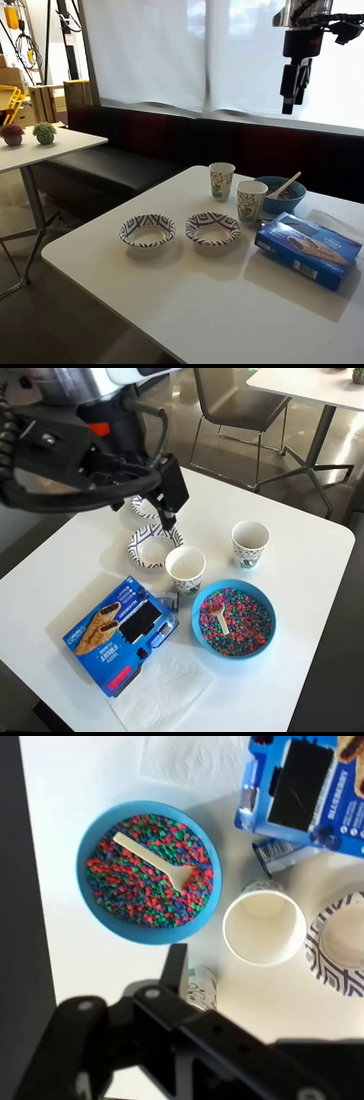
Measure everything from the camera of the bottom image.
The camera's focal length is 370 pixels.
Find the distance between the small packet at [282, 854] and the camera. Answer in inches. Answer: About 18.5 inches.
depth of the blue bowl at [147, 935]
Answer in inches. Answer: About 18.6 inches.
